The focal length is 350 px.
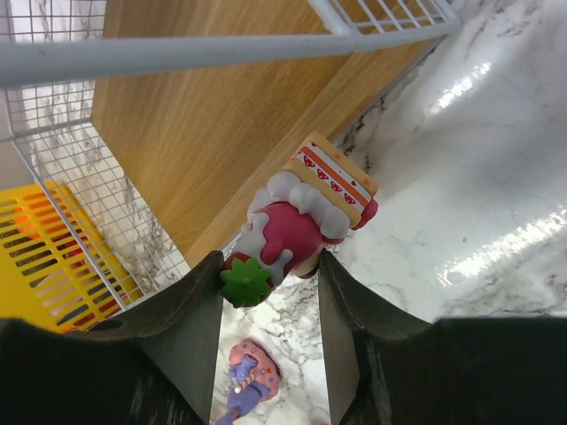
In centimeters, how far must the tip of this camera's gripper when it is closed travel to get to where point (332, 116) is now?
7.7

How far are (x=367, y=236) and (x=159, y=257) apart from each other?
11.58 inches

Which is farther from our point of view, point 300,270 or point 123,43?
point 300,270

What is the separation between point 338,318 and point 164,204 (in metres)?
0.275

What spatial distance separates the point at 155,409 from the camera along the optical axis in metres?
0.055

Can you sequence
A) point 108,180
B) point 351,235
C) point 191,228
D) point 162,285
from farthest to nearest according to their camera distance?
point 162,285, point 108,180, point 191,228, point 351,235

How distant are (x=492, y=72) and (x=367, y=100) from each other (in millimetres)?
50

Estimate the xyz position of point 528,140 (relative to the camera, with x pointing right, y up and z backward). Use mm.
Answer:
(95, 29, -135)

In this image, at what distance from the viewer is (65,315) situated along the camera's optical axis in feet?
1.464

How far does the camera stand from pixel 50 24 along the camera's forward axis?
1.139ft

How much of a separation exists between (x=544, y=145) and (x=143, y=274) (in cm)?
47.1

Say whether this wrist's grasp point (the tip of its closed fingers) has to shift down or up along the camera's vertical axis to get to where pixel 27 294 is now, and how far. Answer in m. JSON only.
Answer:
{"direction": "down", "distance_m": 0.081}

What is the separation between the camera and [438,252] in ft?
0.591

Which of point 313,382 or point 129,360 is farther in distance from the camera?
point 313,382

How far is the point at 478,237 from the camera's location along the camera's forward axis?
16.3 centimetres

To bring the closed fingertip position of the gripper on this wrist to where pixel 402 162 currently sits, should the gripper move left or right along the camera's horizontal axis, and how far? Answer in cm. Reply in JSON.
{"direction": "right", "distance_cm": 6.4}

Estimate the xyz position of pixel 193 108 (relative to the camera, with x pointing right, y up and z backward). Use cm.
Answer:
(-6.3, 7.2, -23.7)

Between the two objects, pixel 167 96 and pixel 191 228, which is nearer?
pixel 167 96

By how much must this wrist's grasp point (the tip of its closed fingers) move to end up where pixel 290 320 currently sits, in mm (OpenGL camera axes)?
(10, -70, -146)

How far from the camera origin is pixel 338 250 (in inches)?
8.84

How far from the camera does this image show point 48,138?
0.496 meters

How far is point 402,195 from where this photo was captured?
0.589 feet

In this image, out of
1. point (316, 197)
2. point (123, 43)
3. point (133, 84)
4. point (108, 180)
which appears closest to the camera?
point (123, 43)

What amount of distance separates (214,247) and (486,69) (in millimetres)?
230

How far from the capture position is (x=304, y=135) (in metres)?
0.188

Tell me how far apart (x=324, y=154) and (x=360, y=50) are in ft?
0.196

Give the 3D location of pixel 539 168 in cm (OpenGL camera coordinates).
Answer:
(10.0, 1.8, -13.6)
